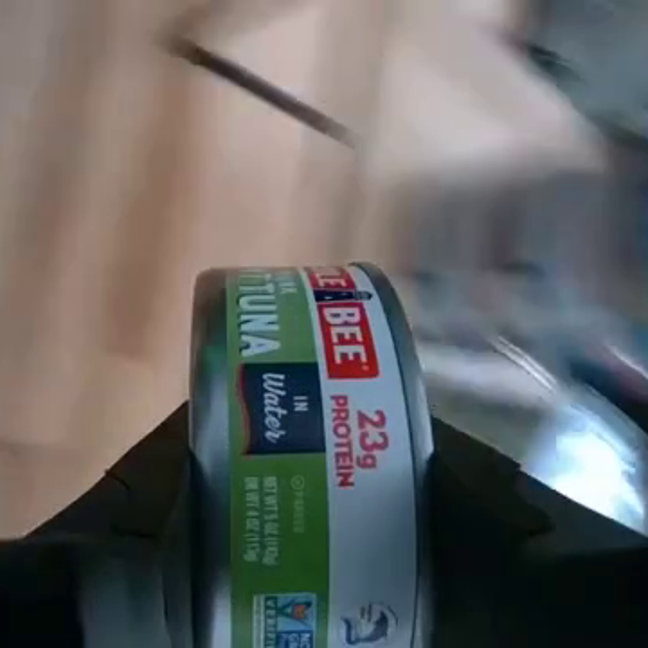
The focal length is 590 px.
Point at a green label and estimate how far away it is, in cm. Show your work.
Position in the image: (278, 398)
Edges: (231, 459), (324, 458)
Span in pixels = sqrt((324 - 231)**2 + (459 - 458)**2) = 93 px
Physical span ~ 1.3 cm
Distance = focal length * physical span / span in pixels = 590 * 1.3 / 93 = 8.2 cm
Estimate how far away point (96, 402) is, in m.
0.313
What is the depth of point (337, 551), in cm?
7.6
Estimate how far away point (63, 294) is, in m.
0.298
